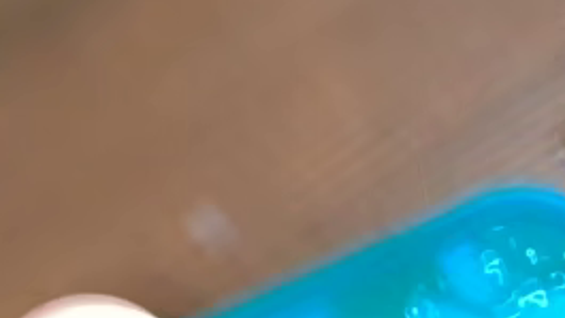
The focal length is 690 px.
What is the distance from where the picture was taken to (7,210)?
559mm

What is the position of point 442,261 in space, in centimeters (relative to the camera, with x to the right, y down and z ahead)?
(8.3, 5.4, 36.0)

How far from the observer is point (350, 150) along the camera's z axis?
1.372 feet

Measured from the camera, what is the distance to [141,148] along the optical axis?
50.8cm

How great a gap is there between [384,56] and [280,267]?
0.476 feet

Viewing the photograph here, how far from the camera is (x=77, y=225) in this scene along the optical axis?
1.676ft

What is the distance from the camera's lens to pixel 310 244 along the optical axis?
406 millimetres

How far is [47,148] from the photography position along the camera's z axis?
563mm

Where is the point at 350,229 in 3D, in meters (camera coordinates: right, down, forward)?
(0.039, 0.041, 0.397)

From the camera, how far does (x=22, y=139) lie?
0.58 metres

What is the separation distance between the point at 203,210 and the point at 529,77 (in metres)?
0.22

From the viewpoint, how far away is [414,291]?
361 mm

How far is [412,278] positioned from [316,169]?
0.313 ft

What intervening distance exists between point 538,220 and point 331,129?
0.459 ft

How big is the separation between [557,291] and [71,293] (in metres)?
0.33

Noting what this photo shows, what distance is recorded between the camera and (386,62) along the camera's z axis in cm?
43.0

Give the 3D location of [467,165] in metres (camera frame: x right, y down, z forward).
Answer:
(0.101, 0.004, 0.377)
